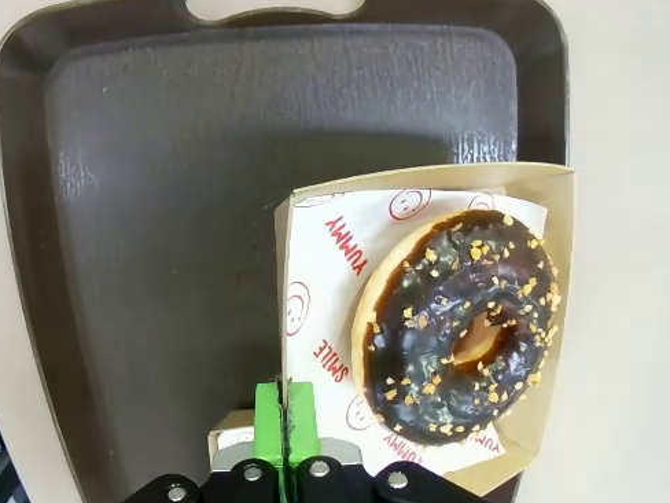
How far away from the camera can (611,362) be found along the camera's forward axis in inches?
11.97

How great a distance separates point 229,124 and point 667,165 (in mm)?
271

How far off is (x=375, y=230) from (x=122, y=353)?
184mm

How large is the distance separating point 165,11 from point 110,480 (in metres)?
0.29

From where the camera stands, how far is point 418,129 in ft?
0.81

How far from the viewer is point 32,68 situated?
0.21 m

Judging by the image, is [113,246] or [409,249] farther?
[113,246]

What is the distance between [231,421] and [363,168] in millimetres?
157

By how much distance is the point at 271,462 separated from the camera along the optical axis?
10.6cm

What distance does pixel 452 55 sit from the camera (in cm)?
23.9

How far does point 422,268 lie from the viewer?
15.2 centimetres

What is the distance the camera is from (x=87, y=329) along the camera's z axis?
0.26 metres

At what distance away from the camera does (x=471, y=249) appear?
0.512 feet

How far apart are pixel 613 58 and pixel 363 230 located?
211 millimetres

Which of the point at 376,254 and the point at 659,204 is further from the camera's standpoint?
the point at 659,204

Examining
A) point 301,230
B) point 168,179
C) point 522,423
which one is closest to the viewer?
point 301,230

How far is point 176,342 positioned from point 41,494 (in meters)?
0.18

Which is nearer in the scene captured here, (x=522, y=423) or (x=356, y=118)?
(x=522, y=423)

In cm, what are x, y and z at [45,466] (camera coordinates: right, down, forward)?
(-20.2, 15.3, 28.7)

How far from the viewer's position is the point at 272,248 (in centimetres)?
25.7

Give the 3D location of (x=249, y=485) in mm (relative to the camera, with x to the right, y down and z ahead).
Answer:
(-17, 49, 94)

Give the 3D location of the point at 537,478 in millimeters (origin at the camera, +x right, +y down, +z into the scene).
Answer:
(155, 169, 327)

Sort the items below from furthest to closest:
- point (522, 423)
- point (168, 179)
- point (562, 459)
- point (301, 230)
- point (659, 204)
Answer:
point (562, 459) → point (659, 204) → point (168, 179) → point (522, 423) → point (301, 230)
